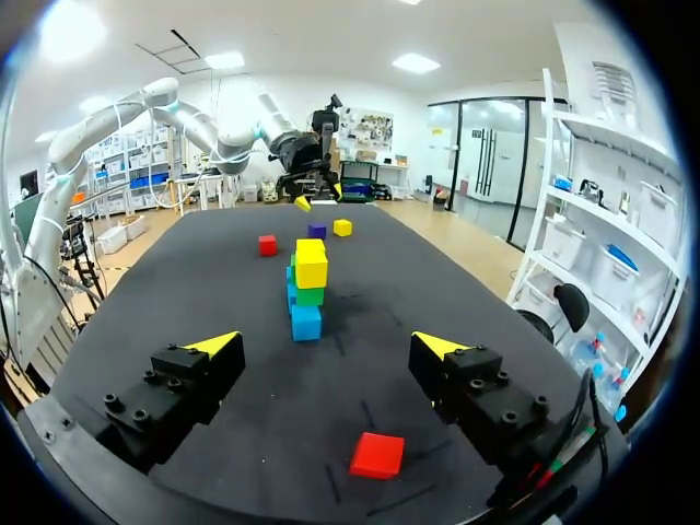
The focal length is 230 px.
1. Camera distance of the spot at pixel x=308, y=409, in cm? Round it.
About 17 centimetres.
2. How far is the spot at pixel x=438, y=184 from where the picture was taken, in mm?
About 4452 millimetres.
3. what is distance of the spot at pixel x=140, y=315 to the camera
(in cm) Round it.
About 23 centimetres.
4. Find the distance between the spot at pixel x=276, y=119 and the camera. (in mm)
About 505 millimetres.
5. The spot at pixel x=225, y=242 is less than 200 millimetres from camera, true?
No.
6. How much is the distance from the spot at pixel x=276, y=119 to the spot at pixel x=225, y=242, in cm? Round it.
About 33 centimetres.
